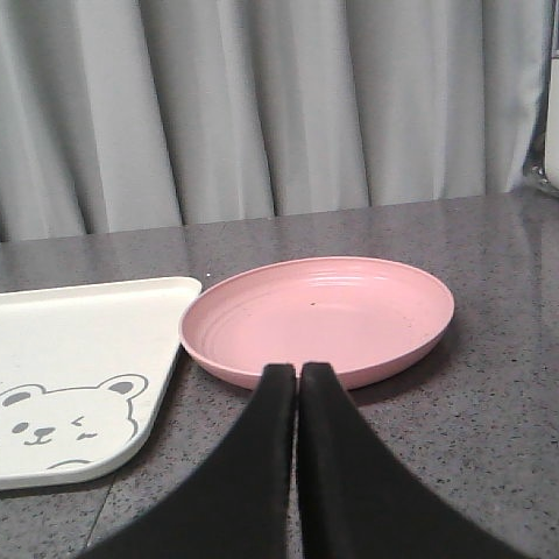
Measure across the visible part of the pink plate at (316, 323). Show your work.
Physical span ≈ 19.2 cm
Edge pixels: (181, 323), (450, 323)
Span in the image = 450 − 181 = 269 px
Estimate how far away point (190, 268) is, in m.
0.62
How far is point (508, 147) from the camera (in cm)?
76.6
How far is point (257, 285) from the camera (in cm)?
50.2
